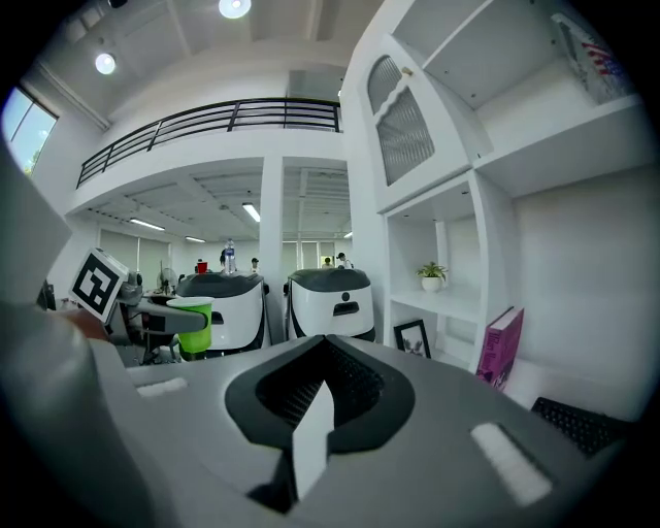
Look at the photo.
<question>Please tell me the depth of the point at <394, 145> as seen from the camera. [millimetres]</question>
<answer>About 355 millimetres.</answer>
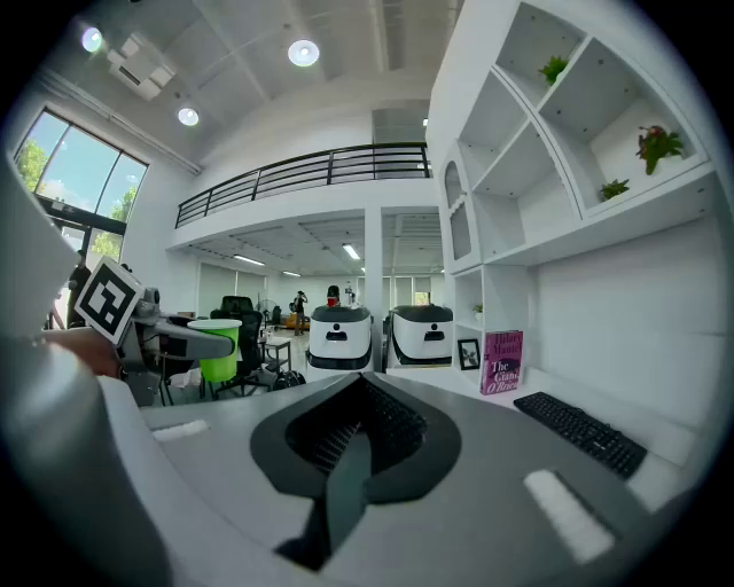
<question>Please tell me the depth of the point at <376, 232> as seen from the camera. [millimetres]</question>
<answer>About 2108 millimetres.</answer>
